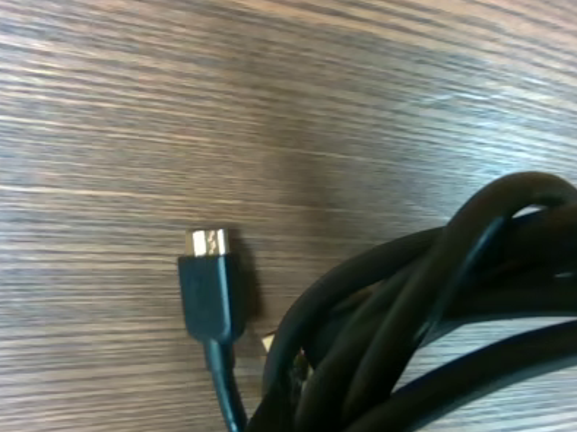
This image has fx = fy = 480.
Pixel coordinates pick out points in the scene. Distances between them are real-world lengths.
the spot at (146, 75) → the spot at (54, 334) length = 0.07 meters.
range the spot at (126, 402) to the spot at (43, 346) = 0.03 meters.
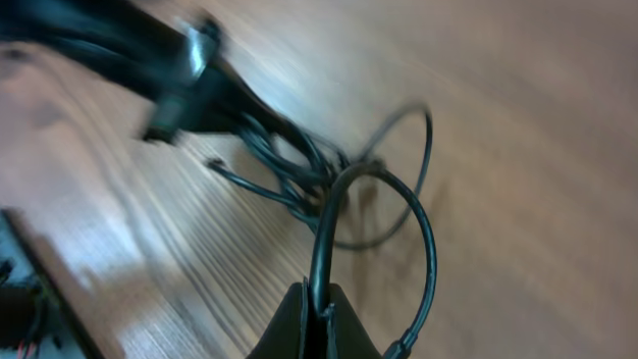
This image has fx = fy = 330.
the spot at (418, 95) → the spot at (142, 254) length = 0.37 meters.
range the spot at (238, 70) to the spot at (355, 155) = 0.19 meters.
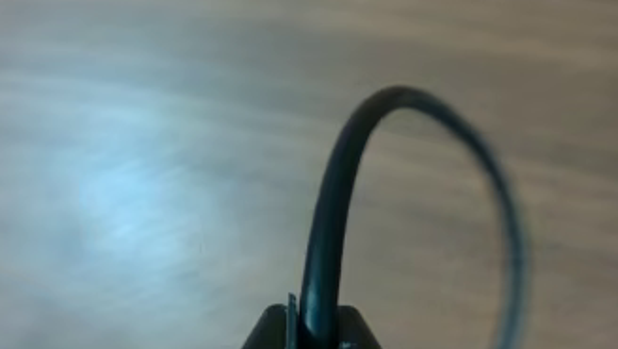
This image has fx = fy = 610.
the spot at (234, 189) → the spot at (159, 95) length = 0.08 meters.
range the spot at (202, 125) to the spot at (108, 268) = 0.09 meters.
